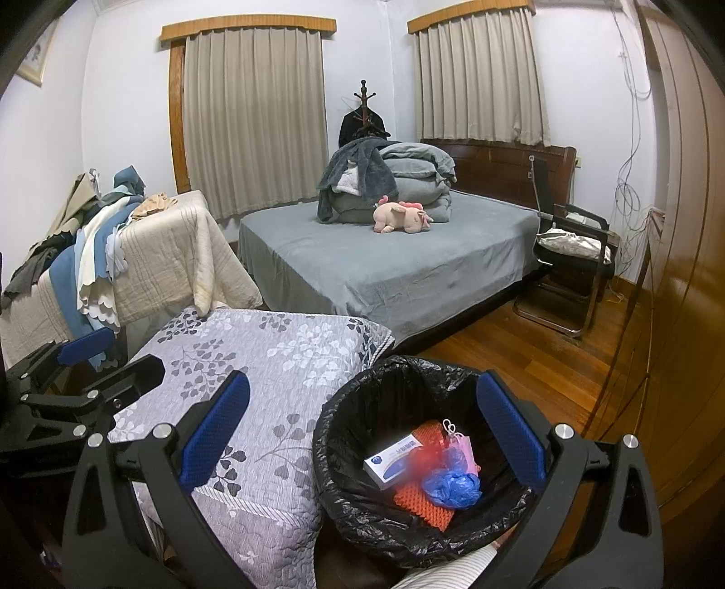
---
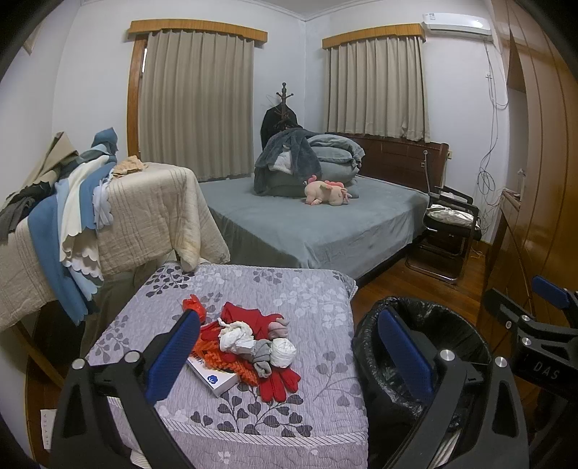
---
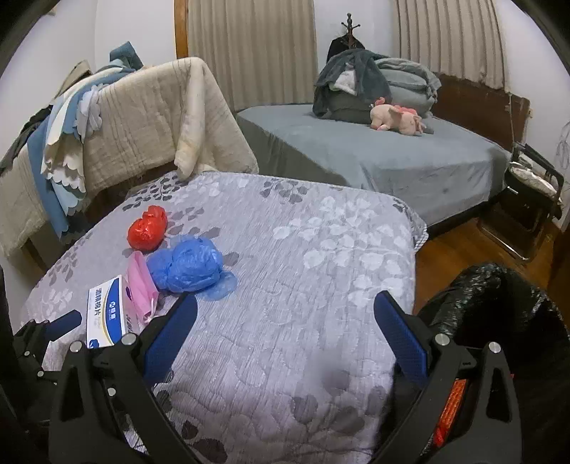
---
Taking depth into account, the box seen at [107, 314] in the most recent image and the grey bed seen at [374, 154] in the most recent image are 0.7 m apart.
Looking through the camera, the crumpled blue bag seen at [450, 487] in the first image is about 0.3 m away.
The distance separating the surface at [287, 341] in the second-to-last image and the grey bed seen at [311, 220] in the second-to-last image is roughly 0.8 m.
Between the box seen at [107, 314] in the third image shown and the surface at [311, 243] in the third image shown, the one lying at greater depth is the surface at [311, 243] in the third image shown.
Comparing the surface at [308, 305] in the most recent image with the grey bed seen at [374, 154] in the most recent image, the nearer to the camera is the surface at [308, 305] in the most recent image.
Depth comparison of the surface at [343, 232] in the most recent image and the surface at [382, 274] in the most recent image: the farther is the surface at [343, 232] in the most recent image.
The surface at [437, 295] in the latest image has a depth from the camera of 0.2 m.
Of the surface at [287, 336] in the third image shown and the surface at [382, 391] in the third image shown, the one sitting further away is the surface at [287, 336] in the third image shown.
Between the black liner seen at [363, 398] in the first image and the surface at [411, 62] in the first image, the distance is 3.5 m.
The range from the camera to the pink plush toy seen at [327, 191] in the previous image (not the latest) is 1.4 m.
